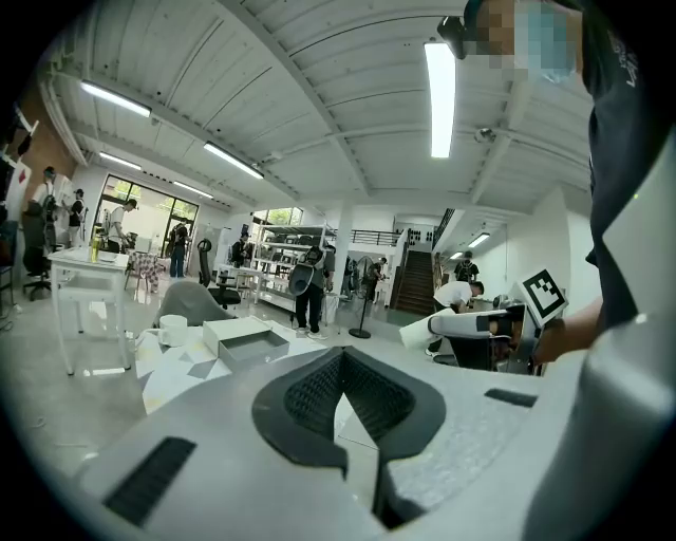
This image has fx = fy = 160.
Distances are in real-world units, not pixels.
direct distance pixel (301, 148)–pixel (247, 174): 1.82 meters
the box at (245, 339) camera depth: 0.55 meters
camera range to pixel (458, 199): 2.48 meters
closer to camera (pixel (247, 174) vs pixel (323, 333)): pixel (323, 333)
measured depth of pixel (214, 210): 4.75 meters
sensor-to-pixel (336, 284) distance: 3.34 meters
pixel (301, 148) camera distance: 2.27 meters
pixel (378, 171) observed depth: 2.60 meters
